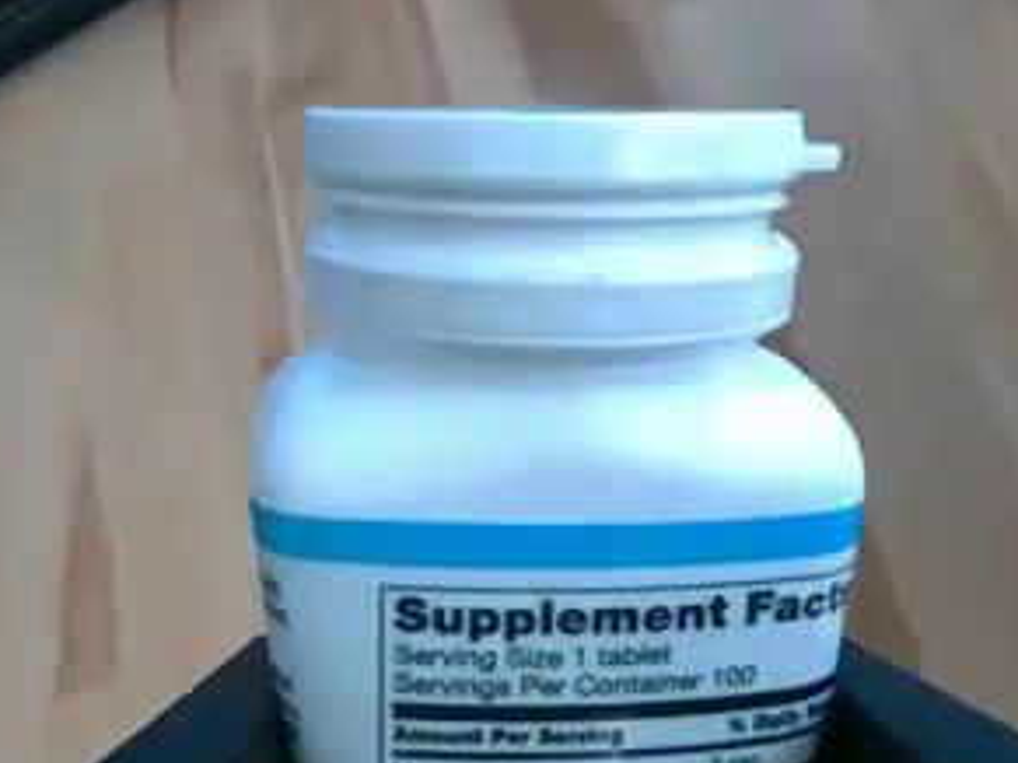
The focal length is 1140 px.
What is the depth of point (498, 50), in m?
0.452
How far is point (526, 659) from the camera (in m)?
0.082
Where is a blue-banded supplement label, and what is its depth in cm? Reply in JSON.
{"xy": [561, 677], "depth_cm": 8.2}
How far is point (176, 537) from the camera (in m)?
0.437
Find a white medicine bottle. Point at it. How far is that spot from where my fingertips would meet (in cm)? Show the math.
Where the fingertips would meet: at (548, 680), depth: about 10.9 cm
White medicine bottle: at (561, 484), depth: about 8.0 cm
Ahead = object depth - fingertip depth = 8.0 - 10.9 = -2.9 cm
Right of the fingertips: about -0.2 cm
Down from the fingertips: about -1.9 cm
Total distance = sqrt(ahead^2 + right^2 + down^2) = sqrt((-2.9)^2 + (-0.2)^2 + (-1.9)^2) = 3.5 cm
